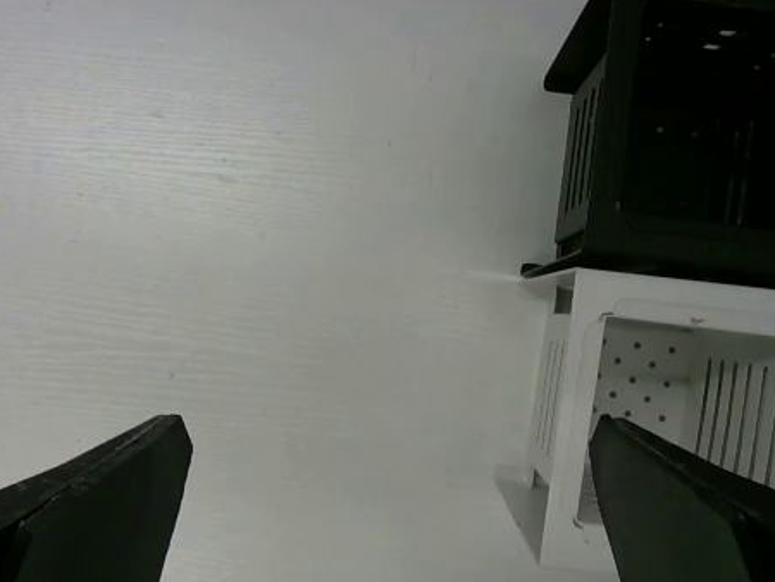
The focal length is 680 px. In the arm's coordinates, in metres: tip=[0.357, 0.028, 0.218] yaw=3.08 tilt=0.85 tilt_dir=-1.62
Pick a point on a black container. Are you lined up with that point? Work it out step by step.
Black container: pixel (756, 131)
Going straight down, the gripper lands at: (396, 373)
Gap right in the picture ~ 0.158 m
Gap up in the picture ~ 0.108 m
Picture right, in the arm's axes = (cos(yaw), sin(yaw)) = (cos(3.08), sin(3.08)) = (-0.998, 0.062)
Picture up, in the arm's axes = (-sin(yaw), cos(yaw)) = (-0.062, -0.998)
Move = gap right * picture right + gap up * picture up = 0.158 * (-0.998, 0.062) + 0.108 * (-0.062, -0.998) = (-0.164, -0.098) m
Target = tip + move = (0.357, 0.028) + (-0.164, -0.098) = (0.193, -0.070) m
Distance to move = sqrt((-0.164)**2 + (-0.098)**2) = 0.191 m
Lined up (within 0.02 m)? 0.191 >= 0.02, so no
